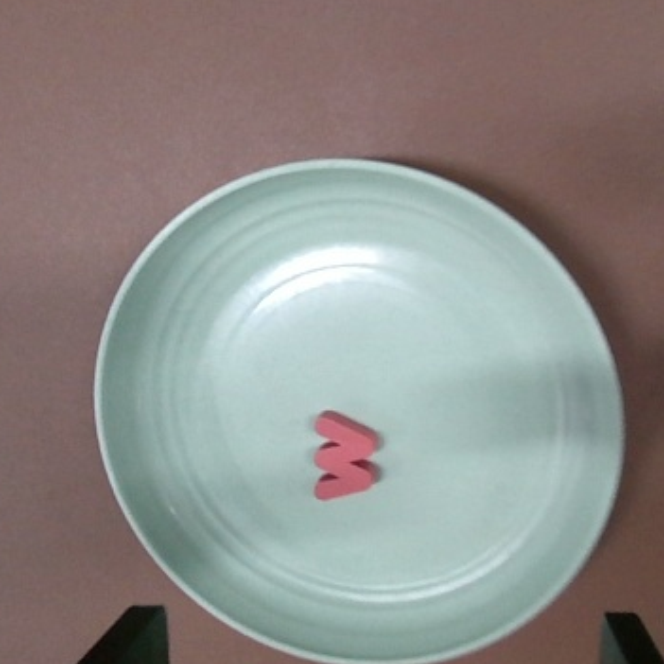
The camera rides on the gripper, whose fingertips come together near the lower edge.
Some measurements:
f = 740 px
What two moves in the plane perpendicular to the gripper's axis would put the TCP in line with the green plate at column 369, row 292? Left: 13 mm, up: 82 mm.
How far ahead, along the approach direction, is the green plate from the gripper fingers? 122 mm.
